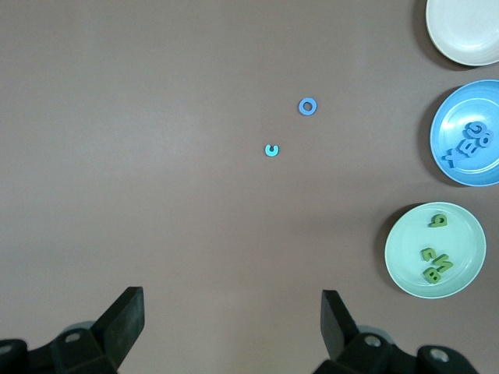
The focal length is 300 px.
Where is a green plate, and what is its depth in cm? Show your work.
Location: (439, 229)
Opposite edges: (435, 202), (435, 298)
Apparent size = 298 - 202 = 96 px
True size ~ 19.6 cm
Distance from the camera = focal length * true size / apparent size = 300 * 19.6 / 96 = 61.2 cm
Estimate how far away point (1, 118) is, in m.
0.602
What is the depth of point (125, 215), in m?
0.623
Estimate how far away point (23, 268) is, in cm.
64.2
